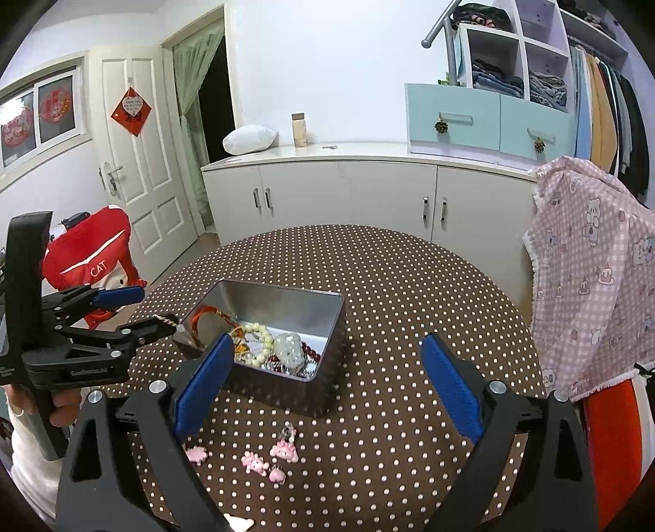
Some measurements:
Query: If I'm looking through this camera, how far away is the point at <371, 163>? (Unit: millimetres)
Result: 864 mm or so.
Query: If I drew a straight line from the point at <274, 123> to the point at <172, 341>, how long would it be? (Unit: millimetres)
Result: Straight line: 1469 mm.
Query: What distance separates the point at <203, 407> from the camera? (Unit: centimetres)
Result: That's 7.1 cm.
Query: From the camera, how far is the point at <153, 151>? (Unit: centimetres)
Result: I'd say 151.6 cm.
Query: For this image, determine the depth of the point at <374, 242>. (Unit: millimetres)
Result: Its depth is about 427 mm.
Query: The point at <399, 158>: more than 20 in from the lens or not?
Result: yes
